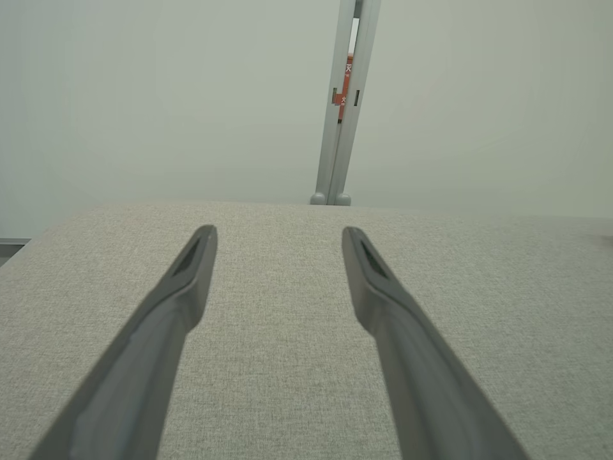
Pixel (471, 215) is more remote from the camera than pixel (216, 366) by 29.2 cm.
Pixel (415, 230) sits 44.1 cm from the camera.
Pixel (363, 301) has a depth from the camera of 8.6 cm.
